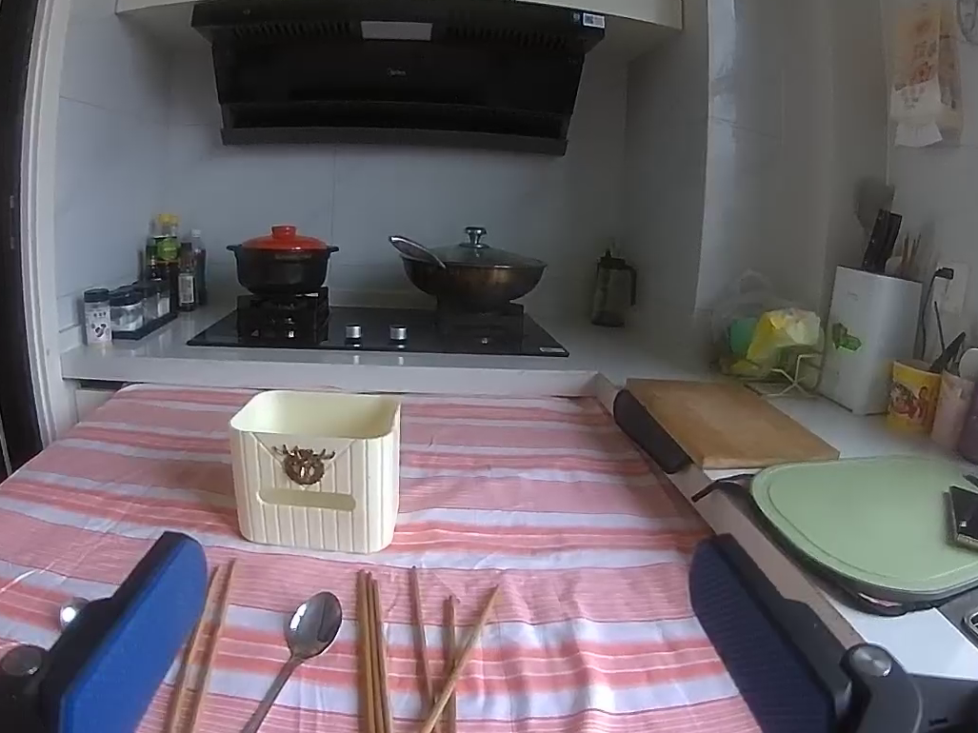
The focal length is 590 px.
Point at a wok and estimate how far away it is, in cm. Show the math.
Position in the image: (471, 271)
Edges: (405, 269), (544, 269)
Apparent size = 544 - 405 = 139 px
Actual size ~ 28.9 cm
Depth = focal length * actual size / apparent size = 590 * 28.9 / 139 = 122.7 cm
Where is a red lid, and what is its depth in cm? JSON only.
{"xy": [284, 241], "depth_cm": 119.0}
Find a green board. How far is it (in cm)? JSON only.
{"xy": [886, 524], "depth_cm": 45.3}
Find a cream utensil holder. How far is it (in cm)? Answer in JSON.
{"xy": [316, 471], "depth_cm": 52.0}
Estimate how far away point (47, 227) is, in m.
0.86
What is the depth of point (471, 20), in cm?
104.3
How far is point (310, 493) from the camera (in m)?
0.53
